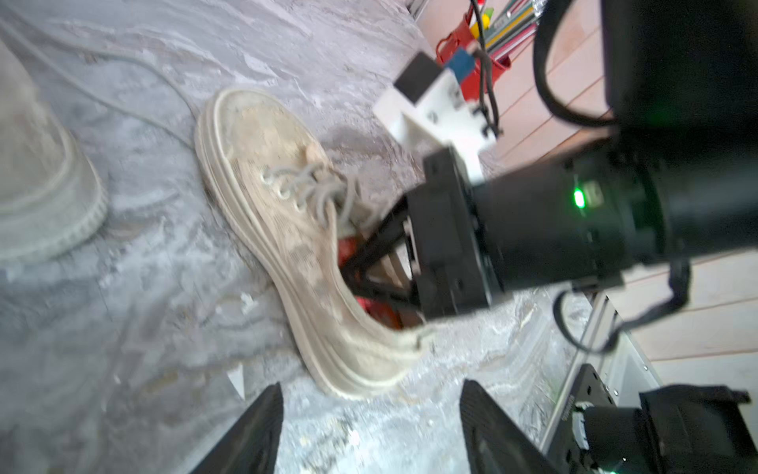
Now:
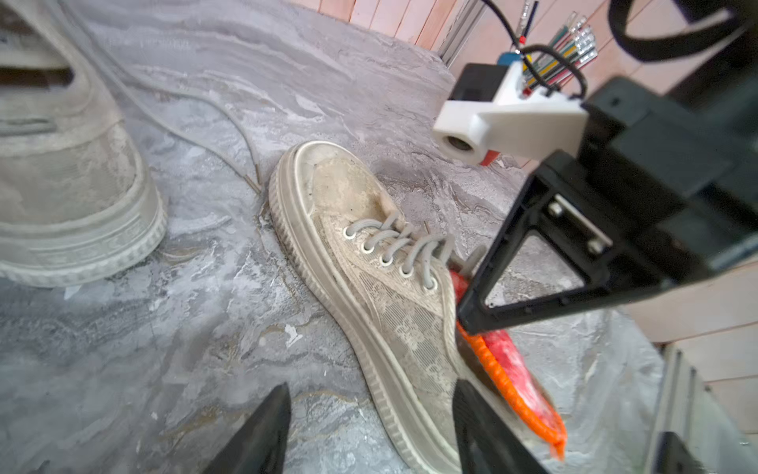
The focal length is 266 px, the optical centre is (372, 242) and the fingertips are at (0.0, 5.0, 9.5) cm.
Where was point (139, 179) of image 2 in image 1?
[68, 157]
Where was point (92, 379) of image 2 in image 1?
[49, 352]
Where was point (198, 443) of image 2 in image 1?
[162, 400]
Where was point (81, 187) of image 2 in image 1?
[5, 172]
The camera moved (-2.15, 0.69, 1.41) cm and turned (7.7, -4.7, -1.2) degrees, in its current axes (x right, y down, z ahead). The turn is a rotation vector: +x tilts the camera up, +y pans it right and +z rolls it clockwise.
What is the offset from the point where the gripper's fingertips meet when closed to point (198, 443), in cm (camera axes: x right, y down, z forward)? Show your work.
In image 1: (162, 400)
Lens distortion: small
Corrected for the turn = (162, 400) rotated by (-7.7, 4.7, 1.2) degrees = (175, 436)
Parallax in x = 175 - 198 = -23 px
Pixels from centre = 175 - 372 = -197 px
Depth = (focal length * move right - pixels from centre * move ahead) / parallax = (266 * (-2.15) - (-197) * 1.41) / (-23) = (-571.9 - (-277.77)) / (-23) = -294.13 / (-23) = 12.8 cm
Right of the camera ≈ -8.4 cm
Down from the camera ≈ 9.1 cm
From the fingertips = (right, down, depth) - fingertips = (-8.4, 9.1, 12.8) - (0.0, 5.0, 9.5) = (-8.4, 4.1, 3.3) cm
Between the fingers? no
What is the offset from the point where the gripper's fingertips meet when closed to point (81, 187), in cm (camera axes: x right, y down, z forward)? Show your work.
In image 1: (5, 172)
Lens distortion: small
Corrected for the turn = (5, 172) rotated by (-7.7, 4.7, 1.2) degrees = (71, 208)
Parallax in y = 208 - 187 = 21 px
Pixels from centre = 208 - 242 = -34 px
Depth = (focal length * move down - pixels from centre * move ahead) / parallax = (266 * 0.69 - (-34) * 1.41) / 21 = (183.54 - (-47.94)) / 21 = 231.48 / 21 = 11.0 cm
Right of the camera ≈ -12.1 cm
Down from the camera ≈ -2.1 cm
From the fingertips = (right, down, depth) - fingertips = (-12.1, -2.1, 11.0) - (0.0, 5.0, 9.5) = (-12.1, -7.1, 1.5) cm
Between the fingers? no
